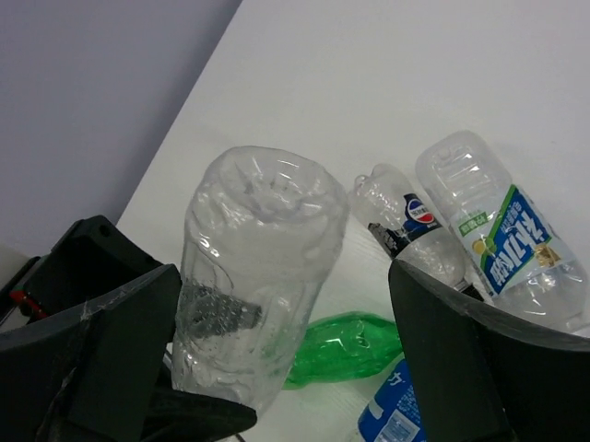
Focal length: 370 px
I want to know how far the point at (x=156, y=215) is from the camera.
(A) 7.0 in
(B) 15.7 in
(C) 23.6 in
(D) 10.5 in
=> (C) 23.6 in
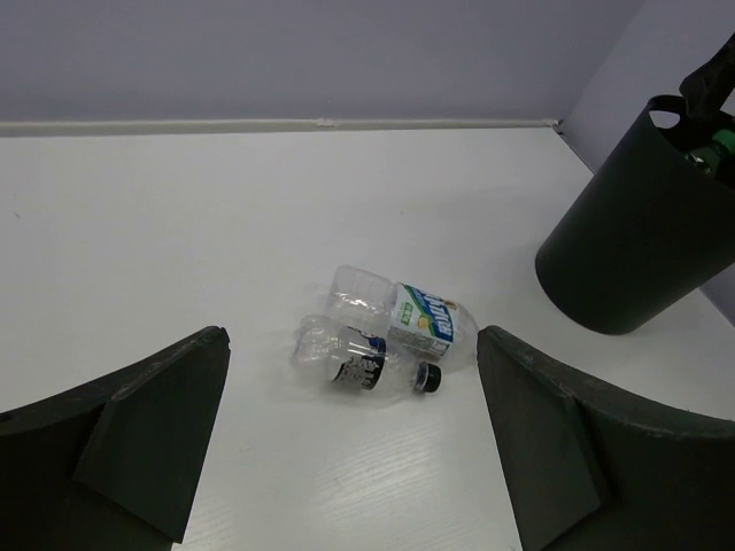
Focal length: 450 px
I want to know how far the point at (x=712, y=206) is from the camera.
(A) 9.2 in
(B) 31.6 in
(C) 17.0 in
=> (C) 17.0 in
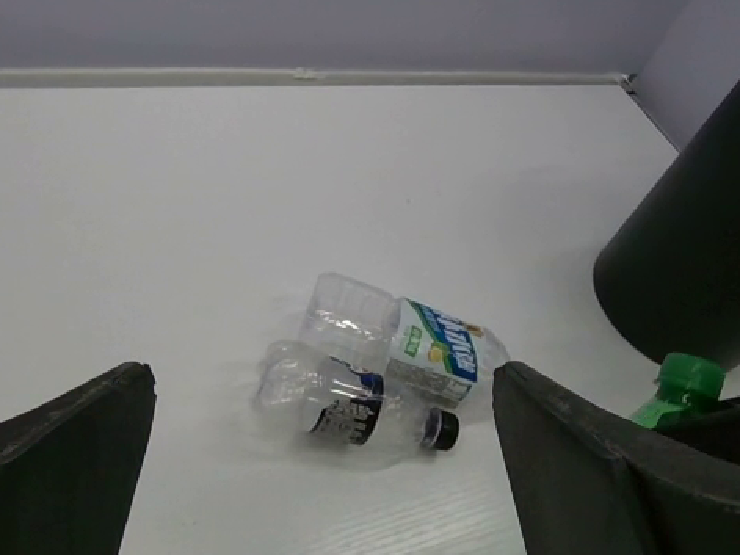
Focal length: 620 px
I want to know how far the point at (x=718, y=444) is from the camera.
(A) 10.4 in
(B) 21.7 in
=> (A) 10.4 in
